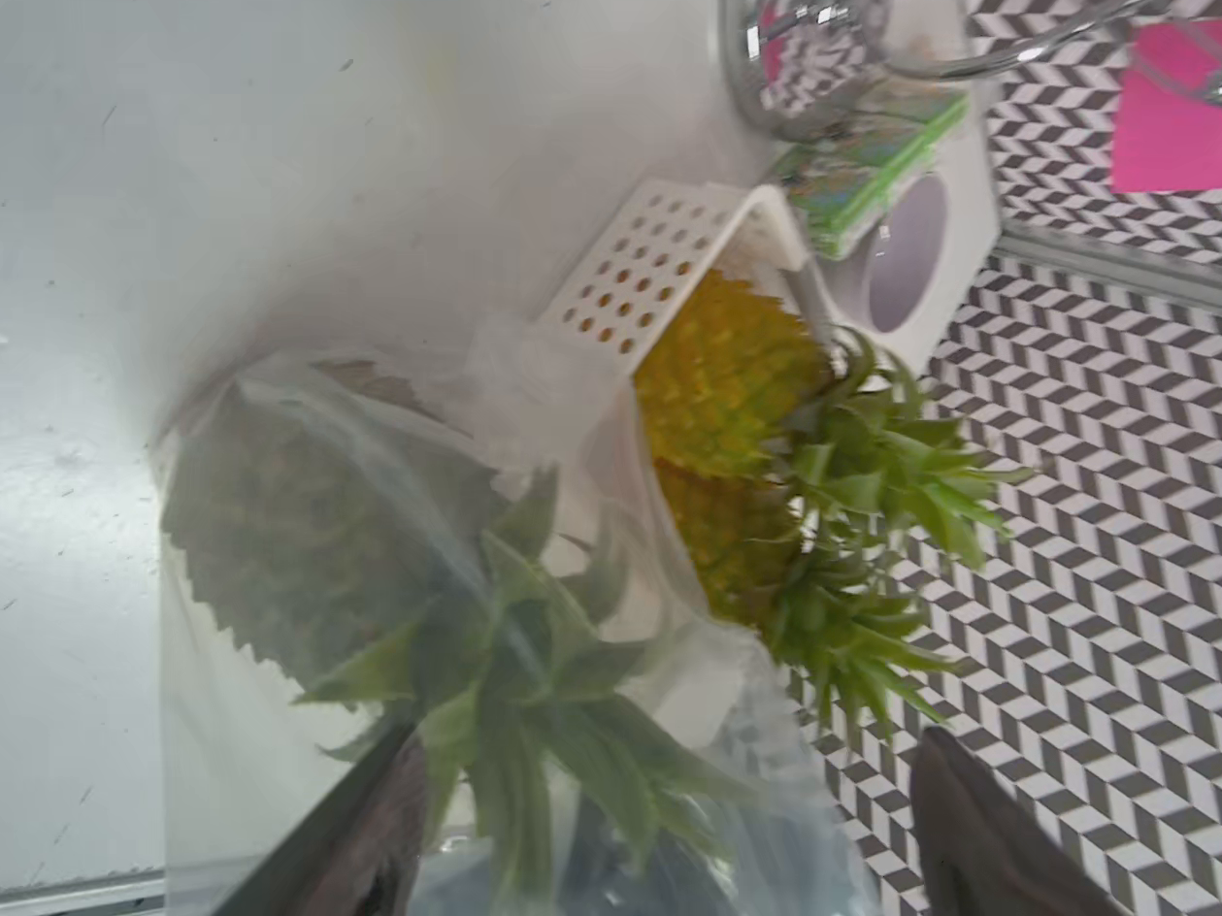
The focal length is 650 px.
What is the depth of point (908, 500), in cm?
28.3
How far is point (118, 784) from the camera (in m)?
0.292
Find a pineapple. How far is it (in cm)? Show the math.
Pixel: (734, 365)
Endpoints: (670, 463), (780, 306)
Size in the image = √((780 − 670)² + (463 − 306)²) = 192 px
True size ≈ 9.4 cm
Depth = focal length × true size / size in the image = 650 × 9.4 / 192 = 31.8 cm
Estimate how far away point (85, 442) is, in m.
0.241
